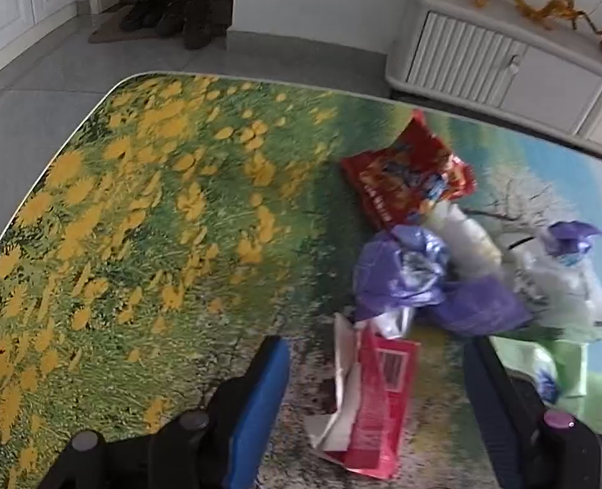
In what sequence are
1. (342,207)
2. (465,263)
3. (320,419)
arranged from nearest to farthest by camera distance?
(320,419) < (465,263) < (342,207)

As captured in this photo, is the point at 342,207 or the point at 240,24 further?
the point at 240,24

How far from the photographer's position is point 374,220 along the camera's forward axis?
0.814 ft

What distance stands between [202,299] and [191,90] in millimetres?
222

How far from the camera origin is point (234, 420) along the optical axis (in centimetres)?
8.4

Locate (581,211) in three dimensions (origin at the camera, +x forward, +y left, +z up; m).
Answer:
(0.280, -0.244, 0.029)

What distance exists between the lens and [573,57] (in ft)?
2.628

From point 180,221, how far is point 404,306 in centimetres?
15.1

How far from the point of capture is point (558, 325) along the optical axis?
0.175 meters

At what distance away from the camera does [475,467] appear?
16.1 cm

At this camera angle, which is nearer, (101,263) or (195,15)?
(101,263)

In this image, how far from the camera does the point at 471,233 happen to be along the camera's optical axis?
0.700ft

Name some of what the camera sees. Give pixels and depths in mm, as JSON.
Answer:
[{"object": "tabletop", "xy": [127, 207], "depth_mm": 253}, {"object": "pink carton", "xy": [382, 405], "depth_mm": 158}]

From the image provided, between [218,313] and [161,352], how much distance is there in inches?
1.53

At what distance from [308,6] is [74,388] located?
1339 mm

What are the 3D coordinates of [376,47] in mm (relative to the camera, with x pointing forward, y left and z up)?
(1231, -240, 692)

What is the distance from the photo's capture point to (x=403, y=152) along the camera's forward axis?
0.240 meters

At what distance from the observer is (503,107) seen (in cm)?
99.7
